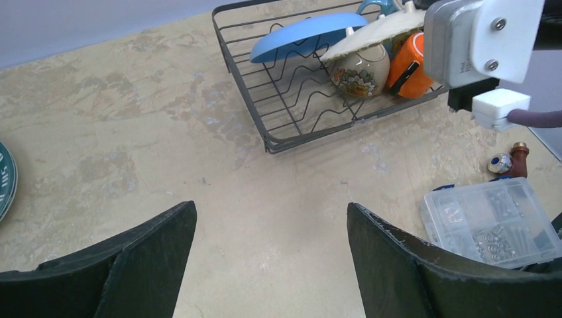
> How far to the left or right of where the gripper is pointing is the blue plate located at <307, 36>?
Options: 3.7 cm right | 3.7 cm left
3.7 cm right
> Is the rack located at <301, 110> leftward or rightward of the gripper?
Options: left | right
right
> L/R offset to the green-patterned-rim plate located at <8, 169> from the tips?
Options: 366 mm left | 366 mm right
366 mm left
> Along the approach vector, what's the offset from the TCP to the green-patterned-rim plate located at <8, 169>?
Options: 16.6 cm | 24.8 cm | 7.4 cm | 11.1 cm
16.6 cm
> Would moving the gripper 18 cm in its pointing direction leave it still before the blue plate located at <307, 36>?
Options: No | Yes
Yes
